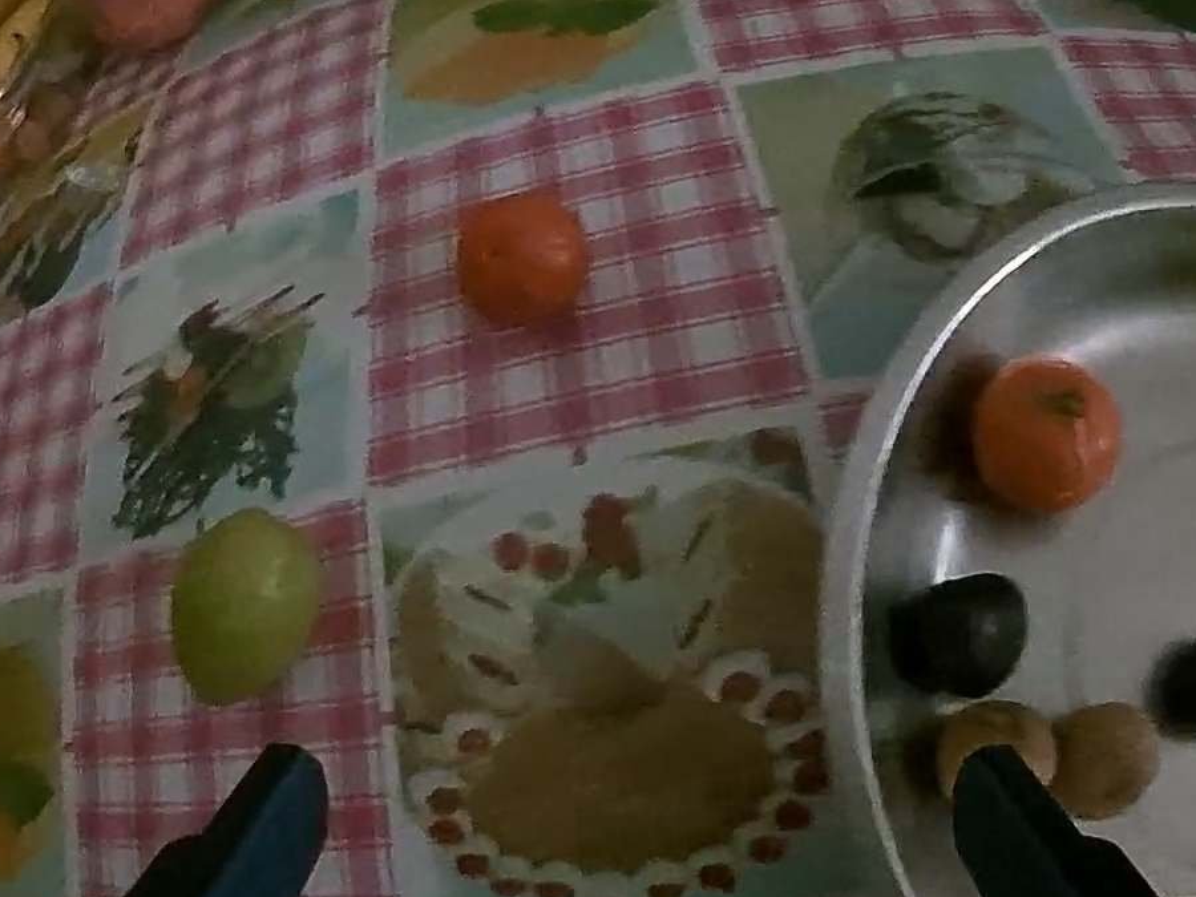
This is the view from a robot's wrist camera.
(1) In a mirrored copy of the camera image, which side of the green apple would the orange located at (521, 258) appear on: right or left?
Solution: left
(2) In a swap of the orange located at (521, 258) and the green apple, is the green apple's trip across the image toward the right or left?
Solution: right
